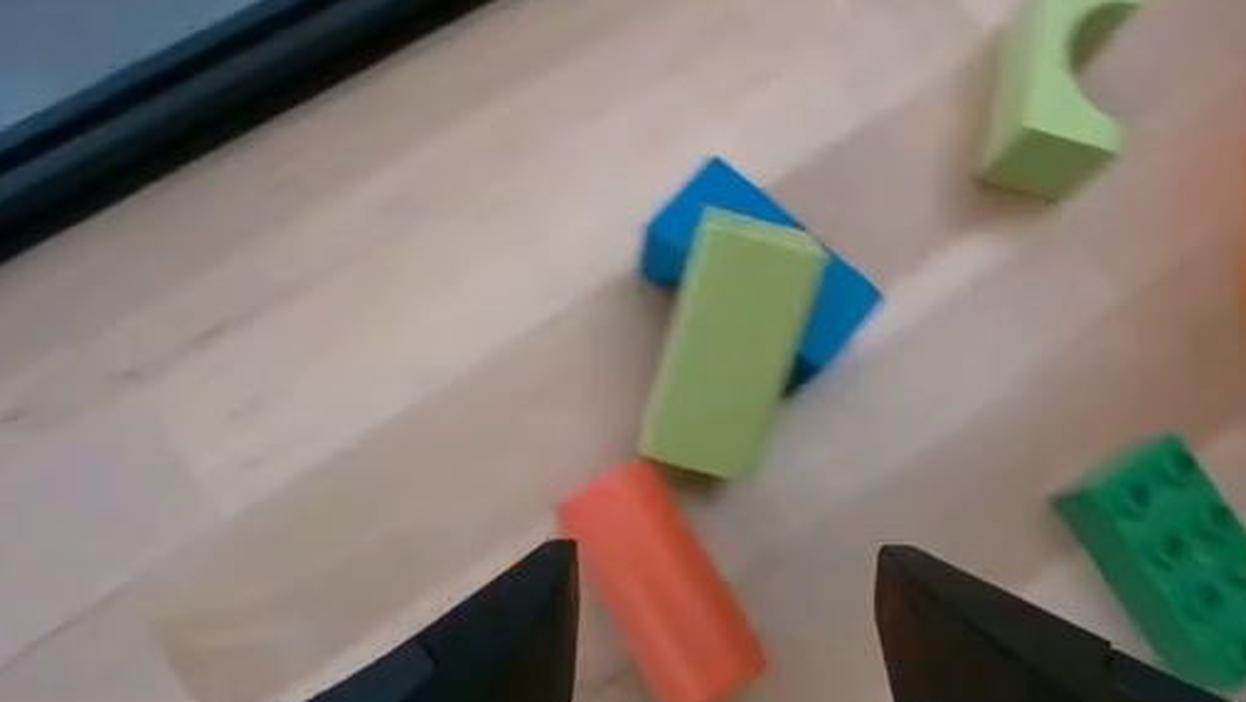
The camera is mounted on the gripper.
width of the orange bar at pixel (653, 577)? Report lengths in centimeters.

2.7 centimetres.

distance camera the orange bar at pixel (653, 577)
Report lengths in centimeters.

19.3 centimetres.

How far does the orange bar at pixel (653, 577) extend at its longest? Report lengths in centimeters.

6.0 centimetres.

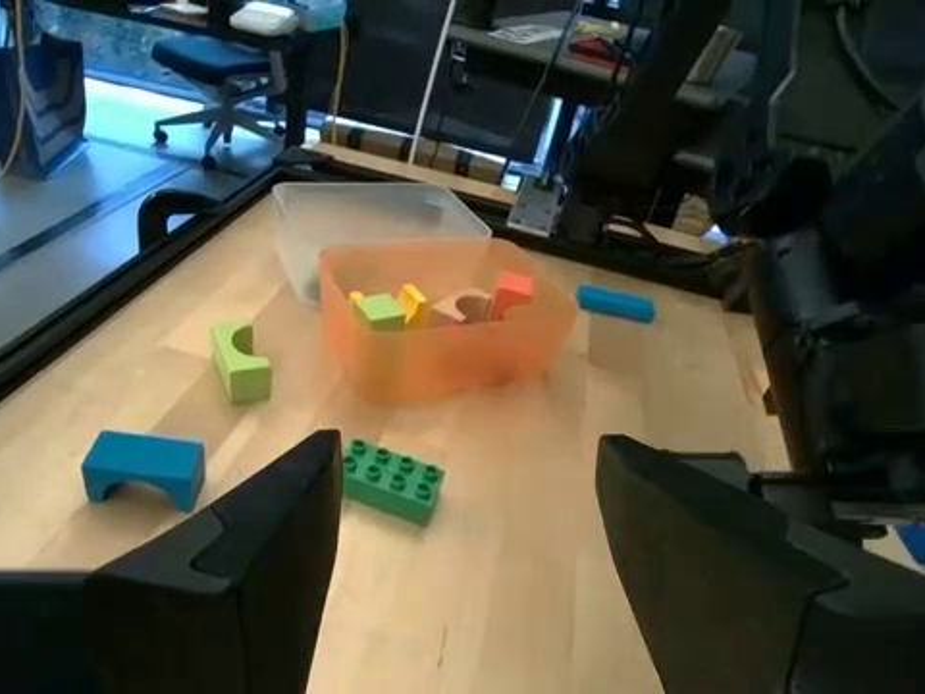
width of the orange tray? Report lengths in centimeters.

19.5 centimetres.

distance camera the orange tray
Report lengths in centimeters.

45.2 centimetres.

